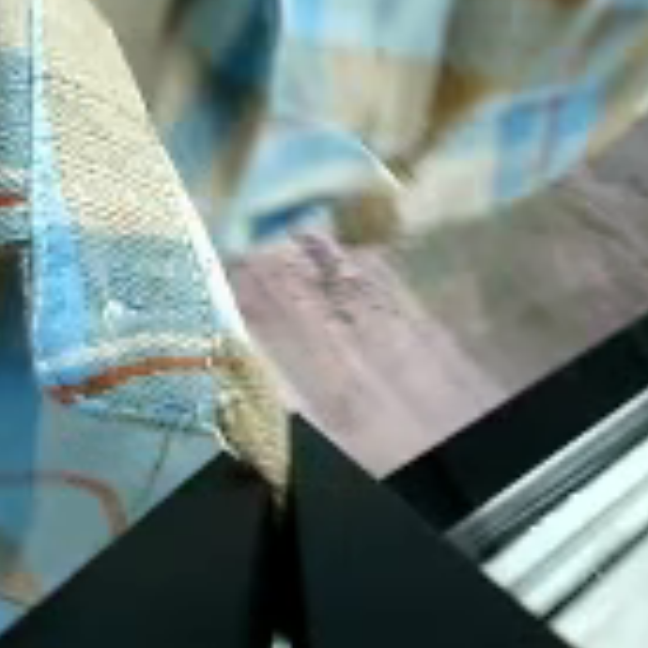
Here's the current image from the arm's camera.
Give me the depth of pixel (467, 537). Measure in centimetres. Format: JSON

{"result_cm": 56.6}

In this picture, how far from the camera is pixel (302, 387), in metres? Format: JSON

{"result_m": 0.558}

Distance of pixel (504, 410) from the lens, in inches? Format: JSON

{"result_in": 24.4}

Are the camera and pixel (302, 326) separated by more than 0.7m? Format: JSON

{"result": false}

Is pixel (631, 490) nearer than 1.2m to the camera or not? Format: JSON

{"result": true}

